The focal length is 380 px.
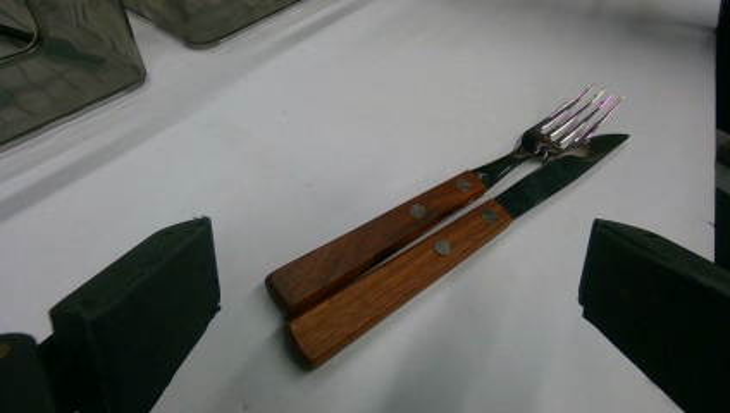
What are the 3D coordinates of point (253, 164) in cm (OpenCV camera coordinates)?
(-4.8, -1.8, 16.0)

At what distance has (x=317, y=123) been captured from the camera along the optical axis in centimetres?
18.1

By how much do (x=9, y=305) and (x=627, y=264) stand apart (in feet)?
0.544

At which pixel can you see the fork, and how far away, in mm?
(448, 207), 150 mm

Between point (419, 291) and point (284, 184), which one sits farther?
point (284, 184)

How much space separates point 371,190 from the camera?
162 millimetres

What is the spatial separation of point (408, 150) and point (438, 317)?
8.2 cm

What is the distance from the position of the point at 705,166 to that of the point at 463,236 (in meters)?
0.171

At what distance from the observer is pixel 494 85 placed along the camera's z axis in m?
0.227

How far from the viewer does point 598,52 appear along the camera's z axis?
27.3 cm

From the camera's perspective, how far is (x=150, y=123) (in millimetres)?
165

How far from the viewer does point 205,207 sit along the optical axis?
0.472ft

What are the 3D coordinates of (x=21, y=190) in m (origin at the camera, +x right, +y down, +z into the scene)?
(-0.126, -0.006, 0.136)

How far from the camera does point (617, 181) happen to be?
19.1 cm

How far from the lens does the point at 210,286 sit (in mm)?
81

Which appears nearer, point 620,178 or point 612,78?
point 620,178

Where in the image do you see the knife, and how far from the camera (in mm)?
[448,250], 137 mm

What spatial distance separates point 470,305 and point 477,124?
105 mm

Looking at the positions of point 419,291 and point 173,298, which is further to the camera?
point 419,291
